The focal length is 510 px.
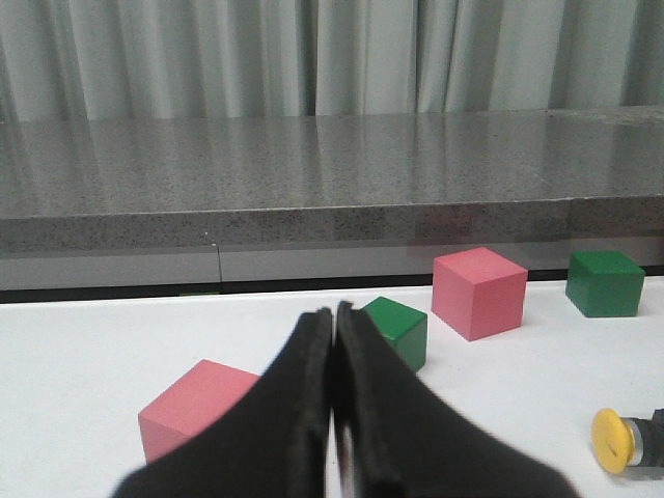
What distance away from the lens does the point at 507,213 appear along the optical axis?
53.4cm

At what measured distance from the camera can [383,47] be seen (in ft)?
3.593

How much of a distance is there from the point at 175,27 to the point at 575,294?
0.927 meters

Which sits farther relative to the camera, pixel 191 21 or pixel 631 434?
pixel 191 21

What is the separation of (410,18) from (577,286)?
74.7cm

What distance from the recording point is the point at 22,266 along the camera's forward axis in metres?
0.538

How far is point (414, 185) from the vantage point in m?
0.594

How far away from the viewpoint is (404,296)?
542 mm

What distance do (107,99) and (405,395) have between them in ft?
3.817

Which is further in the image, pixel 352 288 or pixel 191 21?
pixel 191 21

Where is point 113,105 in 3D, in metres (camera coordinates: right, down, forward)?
(-0.472, -0.260, 1.104)

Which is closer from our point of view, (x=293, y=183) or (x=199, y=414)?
(x=199, y=414)

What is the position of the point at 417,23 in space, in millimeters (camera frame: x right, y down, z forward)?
(181, -433, 1093)

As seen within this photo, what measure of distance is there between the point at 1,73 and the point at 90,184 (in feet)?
2.086

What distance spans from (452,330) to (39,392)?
356 millimetres

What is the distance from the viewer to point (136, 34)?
3.488 ft

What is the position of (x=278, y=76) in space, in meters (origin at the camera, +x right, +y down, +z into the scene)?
(-0.120, -0.331, 1.129)

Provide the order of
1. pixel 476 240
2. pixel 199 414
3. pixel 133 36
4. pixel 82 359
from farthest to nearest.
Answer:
pixel 133 36
pixel 476 240
pixel 82 359
pixel 199 414

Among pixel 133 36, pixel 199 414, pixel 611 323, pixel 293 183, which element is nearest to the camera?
pixel 199 414

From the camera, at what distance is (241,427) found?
0.070m

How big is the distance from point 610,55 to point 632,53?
0.047 meters

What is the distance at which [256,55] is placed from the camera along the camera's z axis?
111.5 centimetres

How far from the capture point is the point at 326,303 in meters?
0.534
